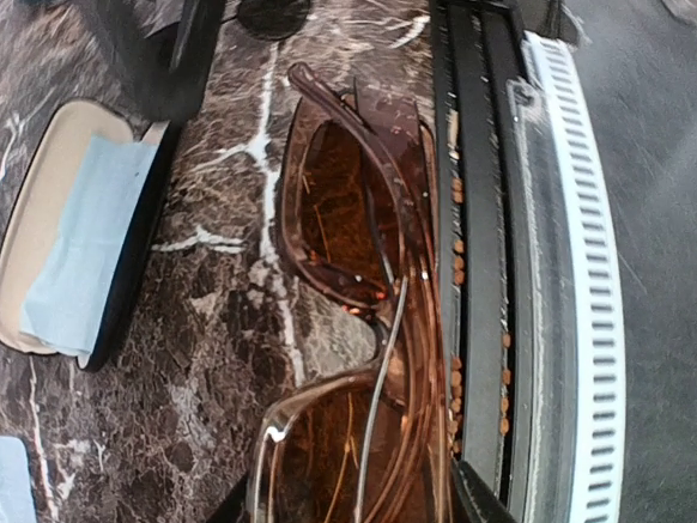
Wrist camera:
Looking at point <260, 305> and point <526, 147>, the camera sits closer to point <260, 305>.
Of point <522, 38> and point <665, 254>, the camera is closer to point <665, 254>.
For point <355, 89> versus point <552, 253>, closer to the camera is point <552, 253>.
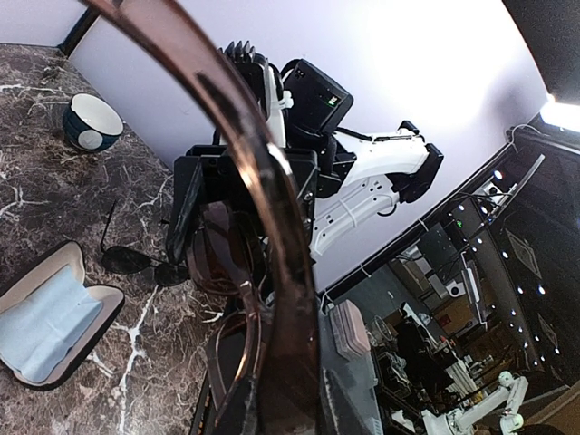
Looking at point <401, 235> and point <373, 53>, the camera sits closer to point <373, 53>.
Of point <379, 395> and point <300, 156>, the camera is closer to point <300, 156>.
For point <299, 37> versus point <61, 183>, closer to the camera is point <61, 183>.
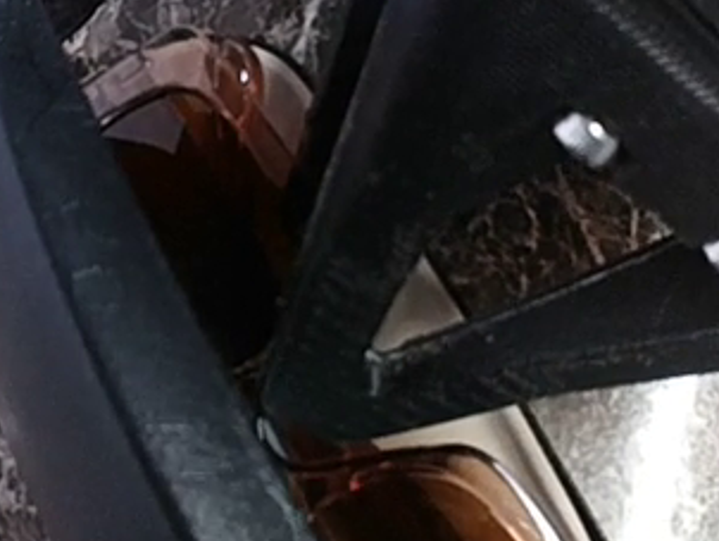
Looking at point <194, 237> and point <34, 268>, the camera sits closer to point <34, 268>.
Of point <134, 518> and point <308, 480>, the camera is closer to point <134, 518>.
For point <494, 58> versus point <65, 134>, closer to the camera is point <494, 58>.
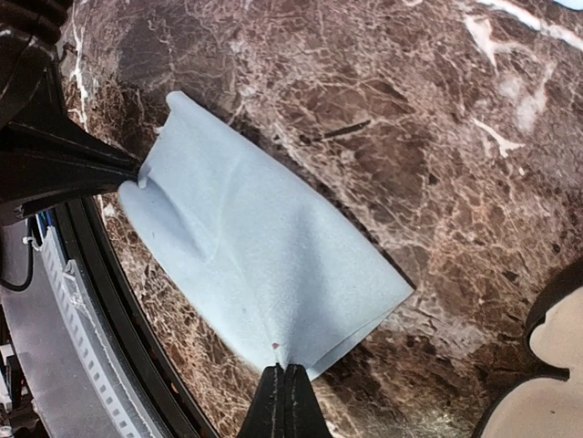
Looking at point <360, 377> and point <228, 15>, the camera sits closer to point <360, 377>.
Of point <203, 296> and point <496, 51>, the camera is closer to point <496, 51>.
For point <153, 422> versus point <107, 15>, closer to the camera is point <153, 422>.
